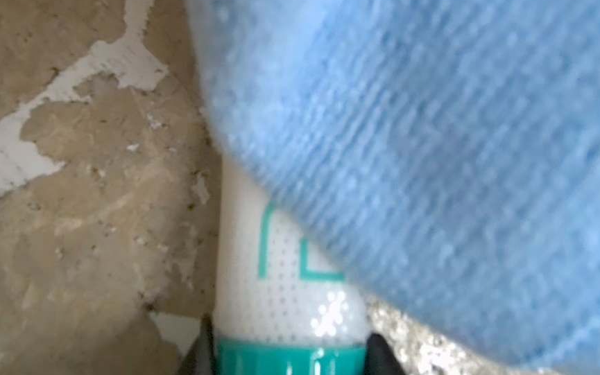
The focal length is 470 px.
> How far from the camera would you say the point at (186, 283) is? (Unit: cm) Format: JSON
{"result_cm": 10.9}
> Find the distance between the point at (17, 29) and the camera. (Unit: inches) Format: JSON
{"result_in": 4.2}
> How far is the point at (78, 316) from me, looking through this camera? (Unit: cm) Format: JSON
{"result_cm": 10.5}
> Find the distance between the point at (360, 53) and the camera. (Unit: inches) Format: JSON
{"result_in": 2.3}
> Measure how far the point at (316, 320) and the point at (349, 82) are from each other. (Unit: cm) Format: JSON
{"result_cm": 4.0}
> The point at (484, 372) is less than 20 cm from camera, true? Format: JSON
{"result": true}
